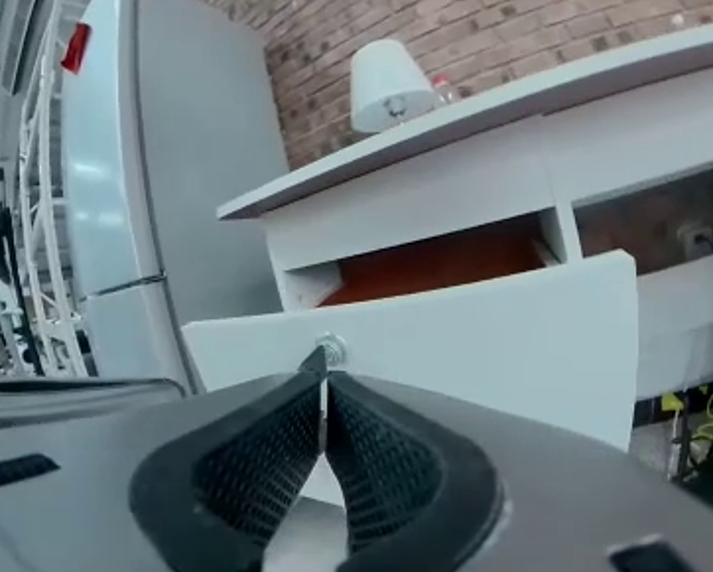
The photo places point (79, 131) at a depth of 499 mm.
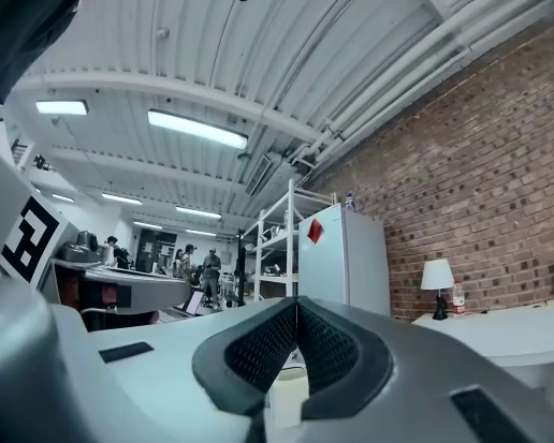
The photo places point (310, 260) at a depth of 1178 mm.
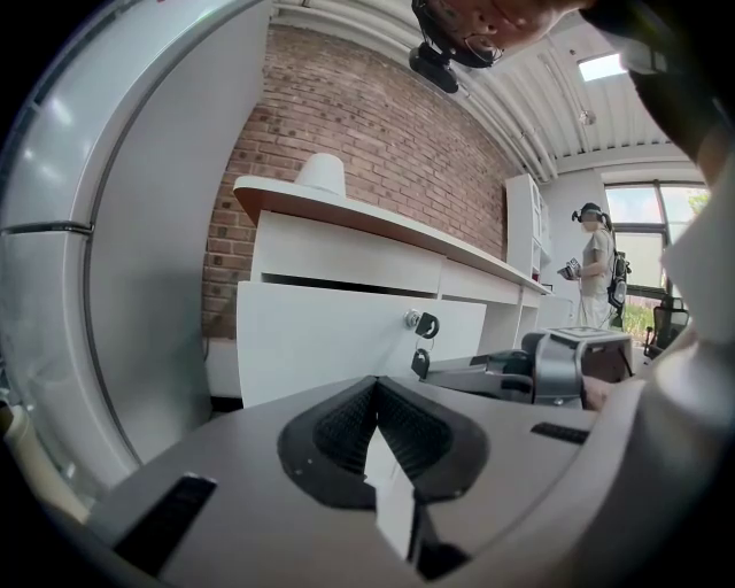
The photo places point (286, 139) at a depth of 591 mm.
